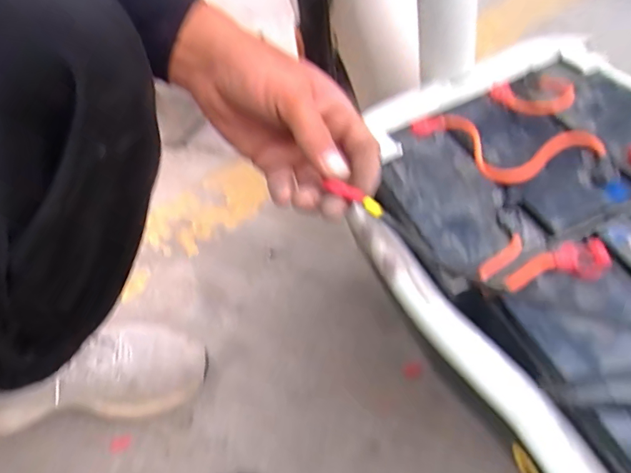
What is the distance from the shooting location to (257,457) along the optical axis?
491 millimetres

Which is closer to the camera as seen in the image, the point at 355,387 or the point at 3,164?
the point at 3,164

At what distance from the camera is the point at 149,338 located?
0.544m

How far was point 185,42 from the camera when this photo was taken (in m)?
0.305

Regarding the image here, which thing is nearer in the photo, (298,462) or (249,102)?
(249,102)

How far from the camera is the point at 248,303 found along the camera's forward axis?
0.632 m

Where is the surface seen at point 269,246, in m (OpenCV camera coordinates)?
(-0.068, 0.014, 0.671)

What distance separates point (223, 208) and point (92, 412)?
0.340 metres

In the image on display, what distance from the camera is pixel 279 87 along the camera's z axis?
271 mm

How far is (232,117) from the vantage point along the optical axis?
31.4 cm

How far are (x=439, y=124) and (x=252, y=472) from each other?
1.306 feet

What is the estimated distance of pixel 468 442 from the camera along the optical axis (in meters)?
0.493

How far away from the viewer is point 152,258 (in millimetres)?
671

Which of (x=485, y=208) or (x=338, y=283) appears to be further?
(x=338, y=283)

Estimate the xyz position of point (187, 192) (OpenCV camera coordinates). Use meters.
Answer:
(-0.212, -0.073, 0.749)

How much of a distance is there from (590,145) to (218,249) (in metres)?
0.491

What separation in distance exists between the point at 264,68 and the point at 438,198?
6.76 inches

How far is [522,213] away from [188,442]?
0.417 meters

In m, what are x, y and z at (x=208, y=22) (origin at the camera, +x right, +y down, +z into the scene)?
(-0.070, -0.141, 0.298)

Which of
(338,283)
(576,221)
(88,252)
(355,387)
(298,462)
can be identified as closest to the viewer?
(88,252)

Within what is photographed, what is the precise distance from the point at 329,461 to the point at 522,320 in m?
0.298

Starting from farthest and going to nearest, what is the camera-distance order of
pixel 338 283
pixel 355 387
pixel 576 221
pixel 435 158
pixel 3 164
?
pixel 338 283
pixel 355 387
pixel 435 158
pixel 576 221
pixel 3 164

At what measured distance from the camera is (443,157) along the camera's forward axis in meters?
0.388
